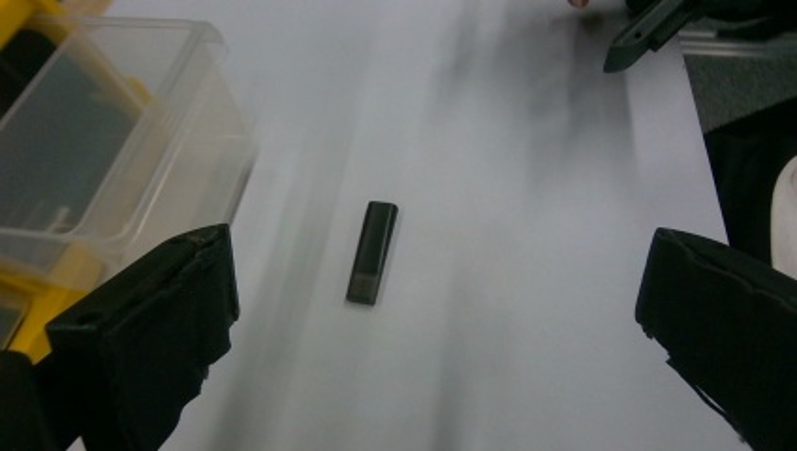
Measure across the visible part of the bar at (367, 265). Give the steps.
Physical size ≈ 6.1 cm
Edge pixels: (359, 303), (383, 203)
Size in pixels = sqrt((383 - 359)^2 + (303 - 203)^2) = 103 px
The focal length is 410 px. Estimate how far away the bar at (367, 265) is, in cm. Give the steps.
Depth = focal length * physical size / size in pixels = 410 * 6.1 / 103 = 24.3 cm
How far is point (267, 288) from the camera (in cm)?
23.5
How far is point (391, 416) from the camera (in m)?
0.196
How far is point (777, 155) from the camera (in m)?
0.292
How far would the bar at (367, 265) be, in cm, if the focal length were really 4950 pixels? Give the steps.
Depth = focal length * physical size / size in pixels = 4950 * 6.1 / 103 = 293.2 cm
